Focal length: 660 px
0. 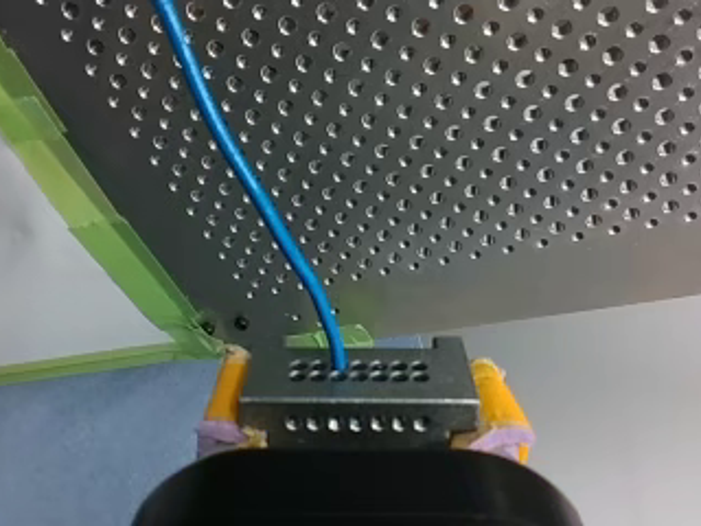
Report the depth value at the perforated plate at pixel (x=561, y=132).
About 33.9 centimeters.

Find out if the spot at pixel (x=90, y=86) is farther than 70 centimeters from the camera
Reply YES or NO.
NO.

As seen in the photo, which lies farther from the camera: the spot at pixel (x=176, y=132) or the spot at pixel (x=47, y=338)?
The spot at pixel (x=47, y=338).

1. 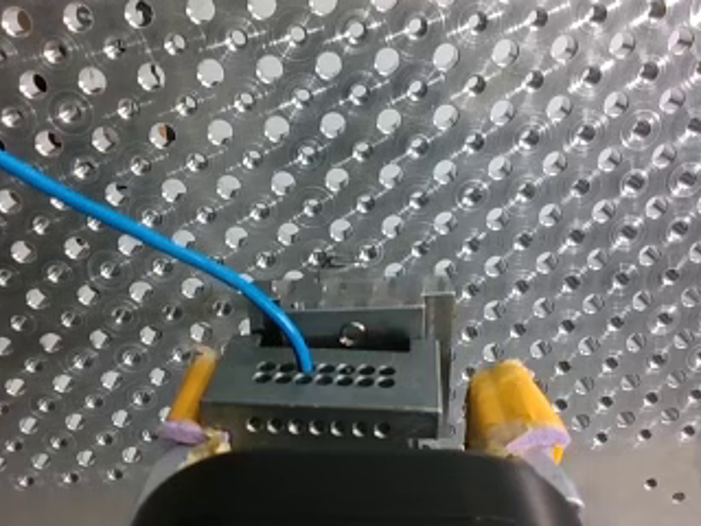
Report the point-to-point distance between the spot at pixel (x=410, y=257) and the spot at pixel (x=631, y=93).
About 9.8 centimeters.

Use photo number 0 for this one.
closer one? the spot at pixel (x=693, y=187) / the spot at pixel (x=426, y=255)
The spot at pixel (x=693, y=187).

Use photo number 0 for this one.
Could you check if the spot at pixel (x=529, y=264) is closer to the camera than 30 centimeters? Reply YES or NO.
NO.

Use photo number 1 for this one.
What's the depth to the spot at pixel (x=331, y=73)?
About 22.8 centimeters.

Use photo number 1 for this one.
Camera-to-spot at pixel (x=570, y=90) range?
About 23.4 centimeters.

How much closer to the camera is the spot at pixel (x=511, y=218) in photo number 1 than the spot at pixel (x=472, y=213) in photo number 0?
13.2 centimeters.

